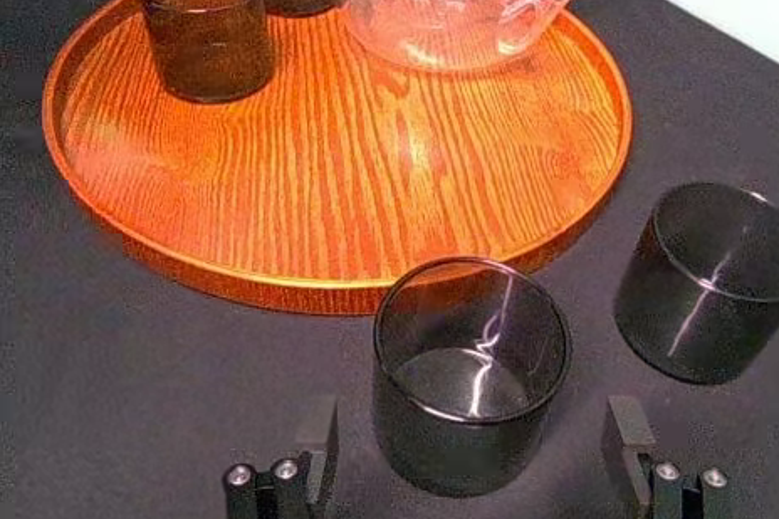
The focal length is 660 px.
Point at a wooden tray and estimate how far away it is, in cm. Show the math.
Pixel: (361, 173)
Edges: (47, 141), (622, 170)
Span in the image = sqrt((622 - 47)^2 + (170 - 141)^2) = 576 px
True span ≈ 28.9 cm
Depth = focal length * true span / span in the image = 660 * 28.9 / 576 = 33.1 cm
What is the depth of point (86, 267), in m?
0.293
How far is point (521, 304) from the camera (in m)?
0.248
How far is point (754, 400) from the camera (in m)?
0.274
